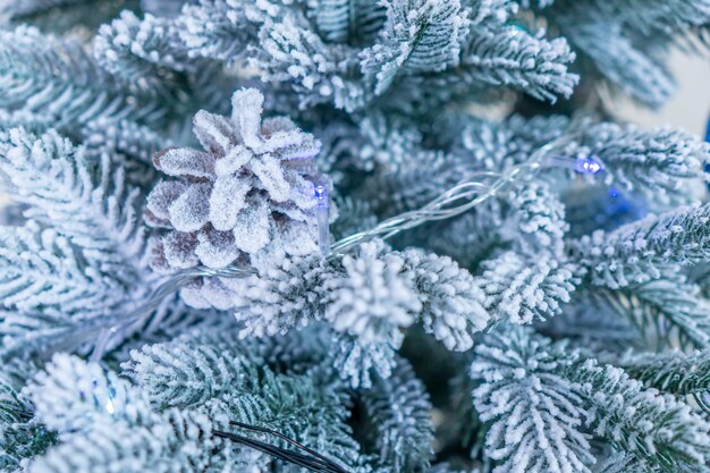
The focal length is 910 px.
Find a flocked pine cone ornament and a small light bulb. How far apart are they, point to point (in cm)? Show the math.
Flocked pine cone ornament: pixel (235, 193), depth ≈ 26.8 cm
Small light bulb: pixel (322, 214), depth ≈ 27.2 cm
Gap in the image plane ≈ 2.6 cm
Depth gap = 27.2 - 26.8 = 0.4 cm
Total distance = √(gap in the image plane² + depth gap²) = √(2.6² + 0.4²) = 2.6 cm
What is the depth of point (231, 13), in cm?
28.0
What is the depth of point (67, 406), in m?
0.236
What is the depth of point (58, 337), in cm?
30.5
